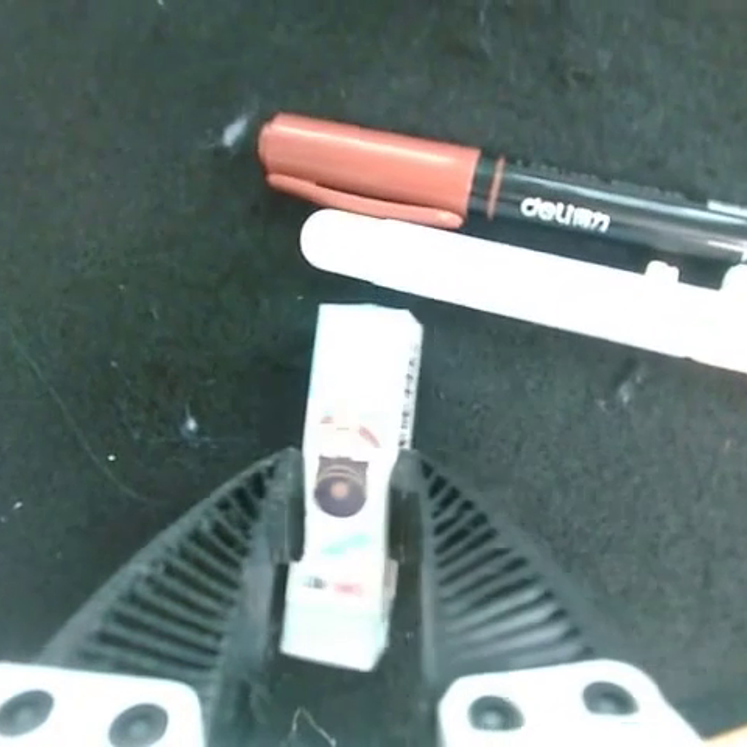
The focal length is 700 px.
From the camera's perspective, is 'to the right of the red-capped pen located at (375, 164)' a wrong description of where the white pen located at (562, 296) is?
No
Setting something down next to the red-capped pen located at (375, 164) but not between the red-capped pen located at (375, 164) and the white pen located at (562, 296), which side of the red-capped pen located at (375, 164) should it go, left or right?
Left
